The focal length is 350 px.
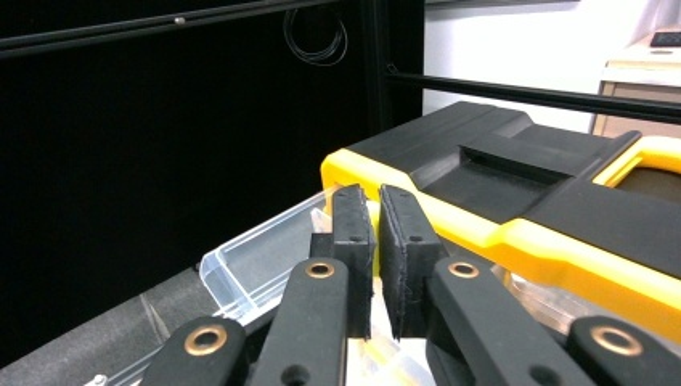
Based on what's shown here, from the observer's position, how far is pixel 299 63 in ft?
4.481

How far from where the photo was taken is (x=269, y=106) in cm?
136.9

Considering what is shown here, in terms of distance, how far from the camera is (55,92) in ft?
3.157

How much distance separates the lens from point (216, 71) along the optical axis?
1.192 meters

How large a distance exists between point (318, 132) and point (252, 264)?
4.547 ft

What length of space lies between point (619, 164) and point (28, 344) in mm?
1709

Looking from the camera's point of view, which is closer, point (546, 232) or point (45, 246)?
point (546, 232)

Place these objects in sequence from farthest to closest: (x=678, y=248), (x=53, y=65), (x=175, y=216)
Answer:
(x=175, y=216)
(x=53, y=65)
(x=678, y=248)

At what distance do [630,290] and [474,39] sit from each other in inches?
55.60

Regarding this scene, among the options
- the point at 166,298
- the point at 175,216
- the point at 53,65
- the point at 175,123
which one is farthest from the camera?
the point at 166,298

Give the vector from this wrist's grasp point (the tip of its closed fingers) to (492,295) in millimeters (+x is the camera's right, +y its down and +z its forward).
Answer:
(19, 12, -50)

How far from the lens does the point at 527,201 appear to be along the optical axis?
6.93 inches

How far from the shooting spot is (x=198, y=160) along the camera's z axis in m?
1.297

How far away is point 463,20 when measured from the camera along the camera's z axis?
1321 millimetres

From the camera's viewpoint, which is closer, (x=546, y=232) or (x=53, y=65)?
(x=546, y=232)

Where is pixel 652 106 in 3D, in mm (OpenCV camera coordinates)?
(731, -200, 810)

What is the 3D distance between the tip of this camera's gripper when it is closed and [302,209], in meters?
0.119

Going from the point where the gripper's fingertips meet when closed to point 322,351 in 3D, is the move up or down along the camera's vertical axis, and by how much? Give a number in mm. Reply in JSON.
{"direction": "down", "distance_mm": 17}

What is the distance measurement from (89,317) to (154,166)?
25.62 inches

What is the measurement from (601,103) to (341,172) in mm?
956

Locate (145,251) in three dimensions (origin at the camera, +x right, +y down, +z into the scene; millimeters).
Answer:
(-745, 226, 1331)

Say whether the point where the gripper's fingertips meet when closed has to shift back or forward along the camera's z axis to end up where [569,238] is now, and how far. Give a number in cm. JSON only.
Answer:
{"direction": "forward", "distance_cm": 2.5}

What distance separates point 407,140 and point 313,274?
187mm

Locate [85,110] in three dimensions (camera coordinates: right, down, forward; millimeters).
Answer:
(-749, -243, 1021)

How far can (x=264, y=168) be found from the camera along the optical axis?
58.40 inches

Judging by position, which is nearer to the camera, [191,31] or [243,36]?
[191,31]

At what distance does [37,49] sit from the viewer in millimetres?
884
